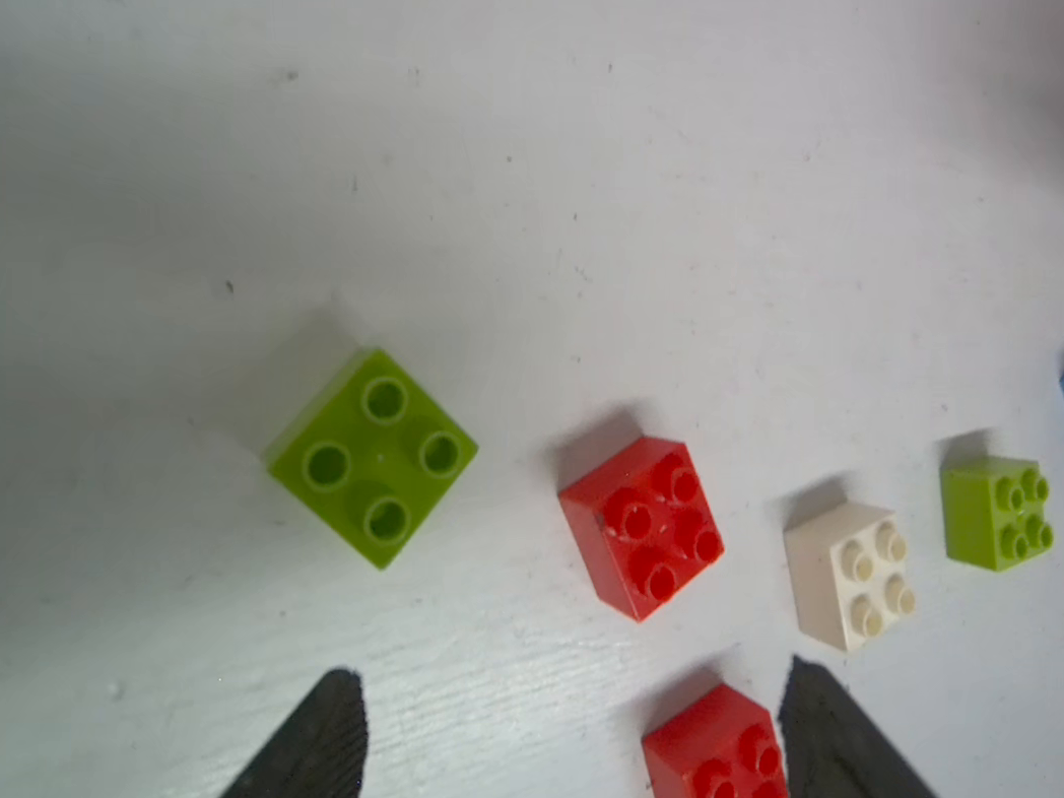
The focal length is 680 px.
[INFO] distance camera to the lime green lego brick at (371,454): 14.2 cm
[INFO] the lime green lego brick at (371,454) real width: 3.3 cm
